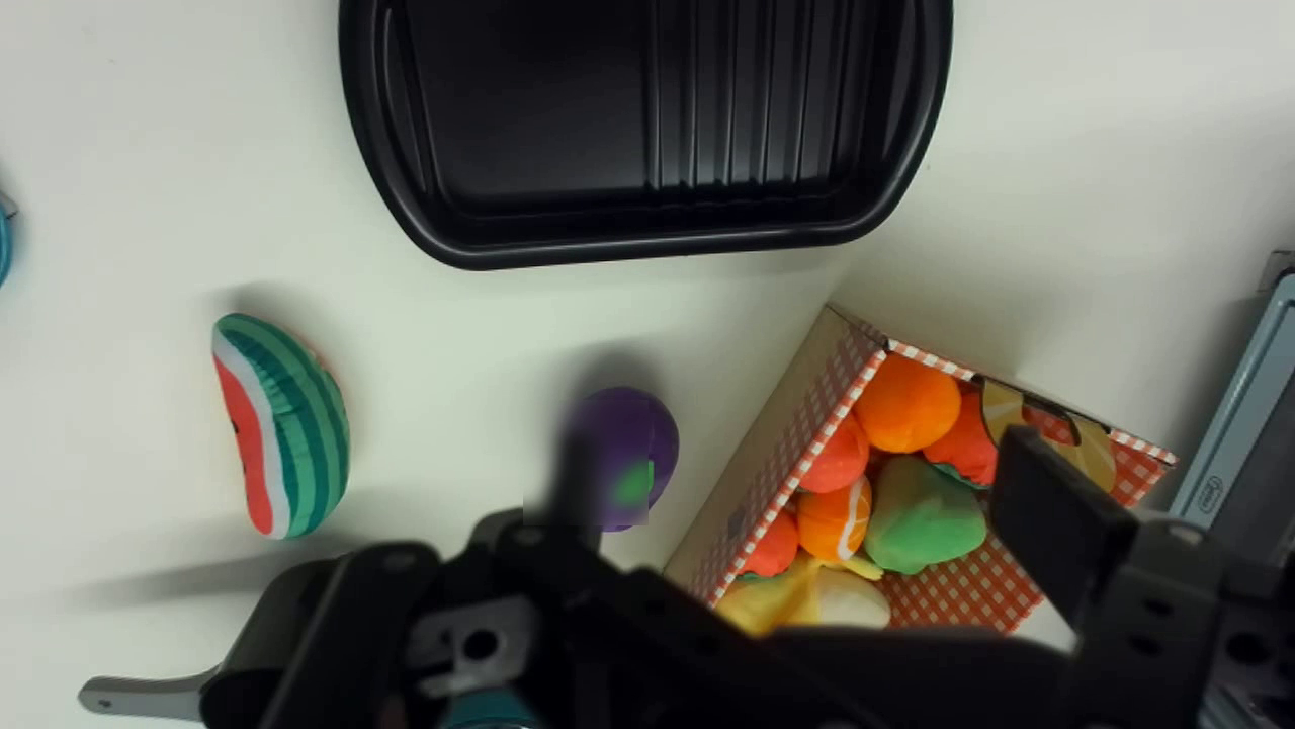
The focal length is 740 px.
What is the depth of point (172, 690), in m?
0.416
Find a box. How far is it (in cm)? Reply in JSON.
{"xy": [973, 590], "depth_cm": 44.4}
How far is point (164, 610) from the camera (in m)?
0.475
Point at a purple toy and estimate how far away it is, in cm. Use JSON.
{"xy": [622, 418], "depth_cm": 36.5}
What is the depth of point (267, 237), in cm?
36.2
